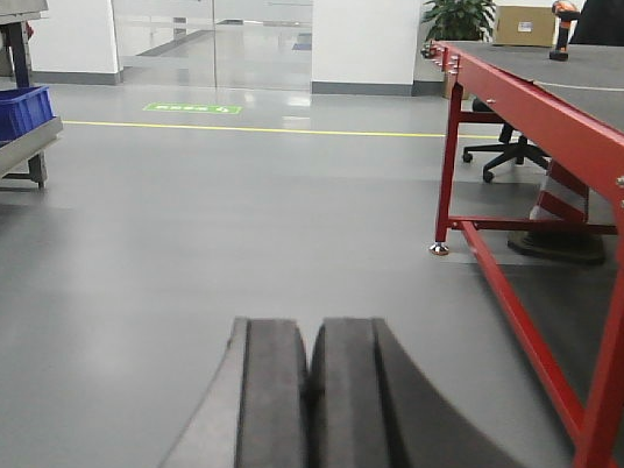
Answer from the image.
<question>Work out how far the dark jacket seen at (x=615, y=7) is from the camera's viewpoint. Use feet. Number only.</question>
<answer>8.9</answer>
<question>From the camera's point of view, is point (x=91, y=422) or point (x=339, y=247) farther away?</question>
<answer>point (x=339, y=247)</answer>
<question>Work out how far point (x=119, y=351) is from the camera's viewpoint. Use feet. Number only.</question>
<answer>5.4</answer>
<question>Q: distance between the dark jacket seen at (x=615, y=7) and point (x=91, y=422) (feet)? Number only.</question>
<answer>9.2</answer>
<question>Would you say point (x=105, y=245) lies more than 10 feet from where the camera is? Answer yes or no.</question>
<answer>no</answer>
<question>Report the depth value at point (x=23, y=263). Use feet. Number only.</question>
<answer>6.9</answer>
<question>Point (x=598, y=94) is how far from the camera (feet)? Number only.</question>
<answer>4.2</answer>
